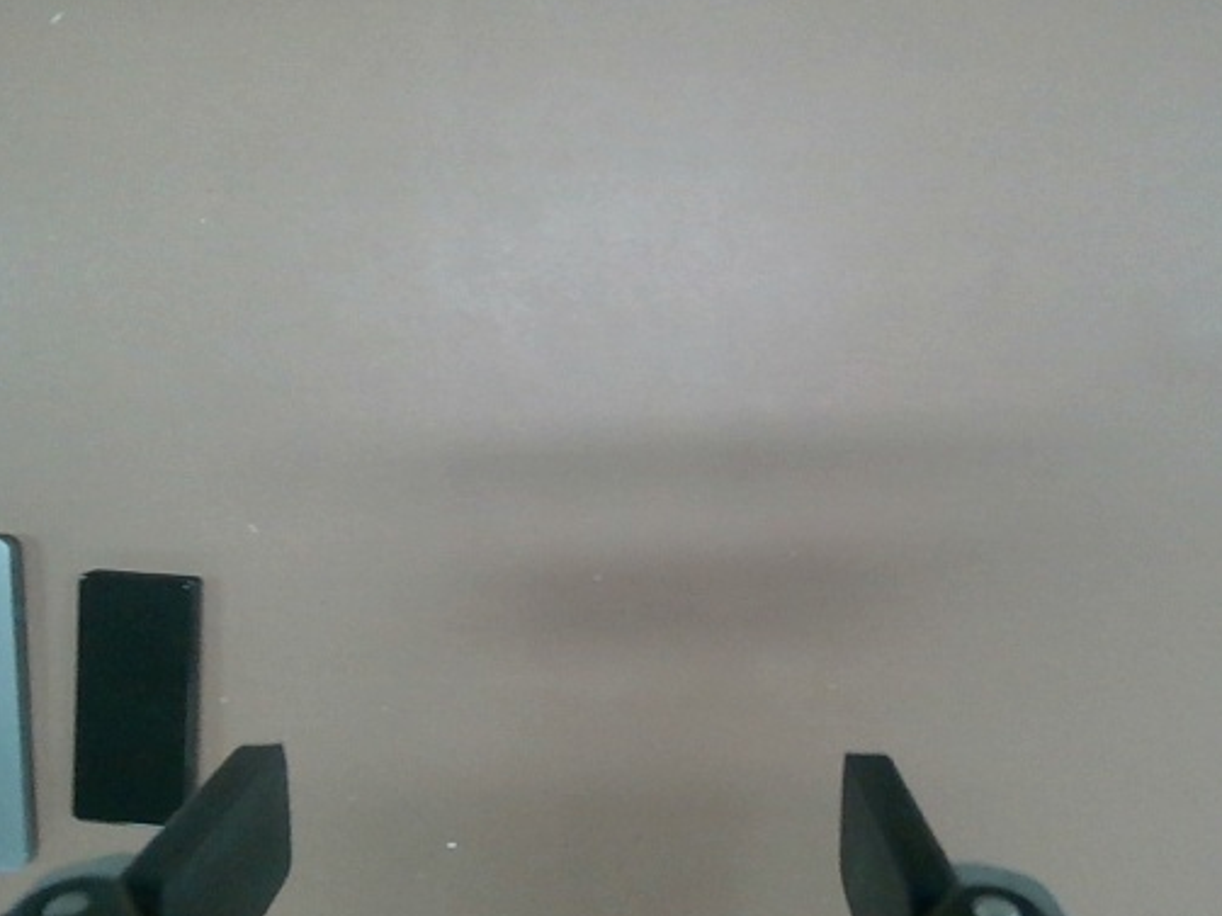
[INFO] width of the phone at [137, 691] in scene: 0.075 m
